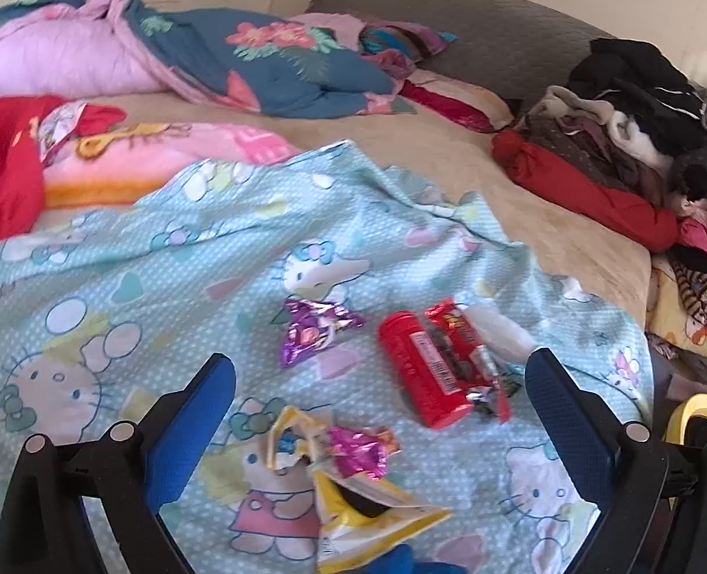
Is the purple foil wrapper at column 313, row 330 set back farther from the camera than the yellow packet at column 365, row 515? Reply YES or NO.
YES
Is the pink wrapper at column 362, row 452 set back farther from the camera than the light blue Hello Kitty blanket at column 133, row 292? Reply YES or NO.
NO
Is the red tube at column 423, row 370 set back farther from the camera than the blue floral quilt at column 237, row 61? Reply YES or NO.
NO
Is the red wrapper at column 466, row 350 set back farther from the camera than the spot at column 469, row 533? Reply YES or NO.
YES
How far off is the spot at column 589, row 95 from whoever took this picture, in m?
About 0.747 meters.
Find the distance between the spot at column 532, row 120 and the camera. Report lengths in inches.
Its depth is about 29.4 inches.
